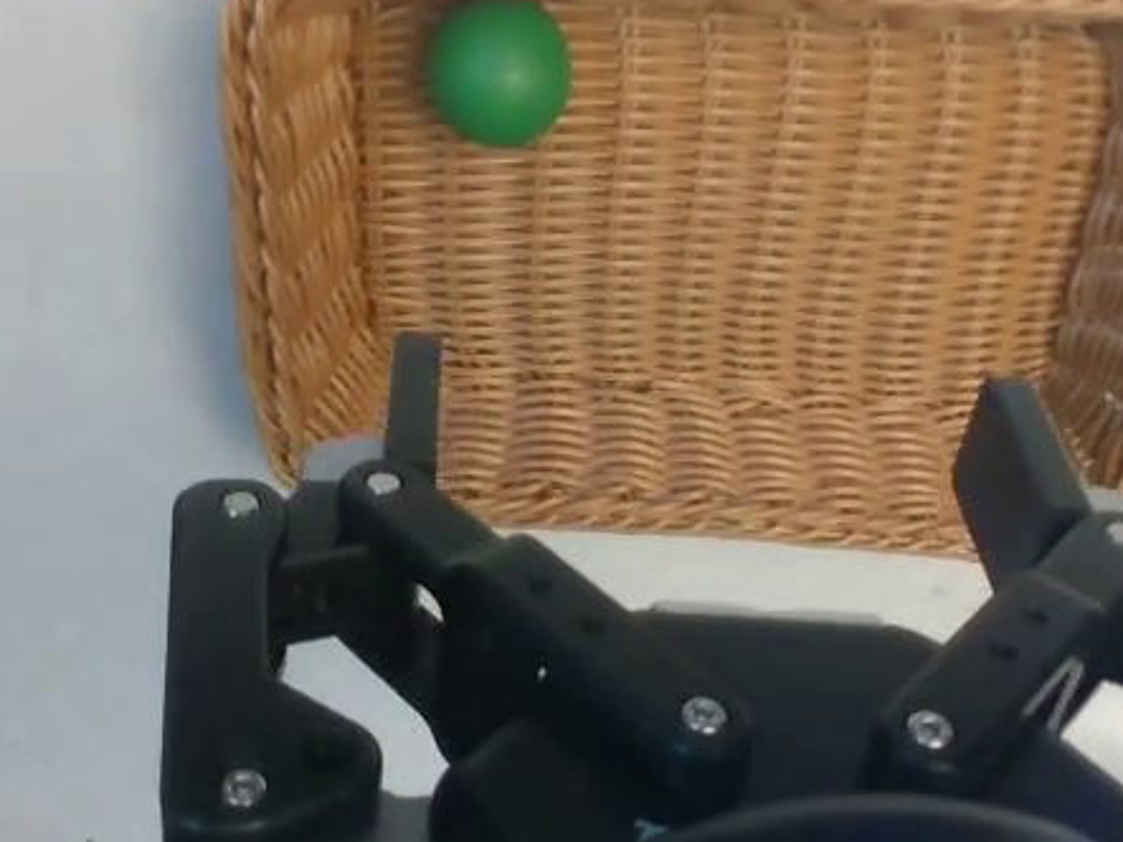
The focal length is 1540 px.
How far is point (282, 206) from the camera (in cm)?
46.8
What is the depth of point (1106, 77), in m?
0.48
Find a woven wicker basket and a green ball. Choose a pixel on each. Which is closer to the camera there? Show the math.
Woven wicker basket: pixel (830, 191), depth ≈ 50.2 cm
Green ball: pixel (498, 62), depth ≈ 44.5 cm
Compare the depths: 44.5 < 50.2
Closer to the camera: green ball
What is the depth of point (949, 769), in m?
0.13
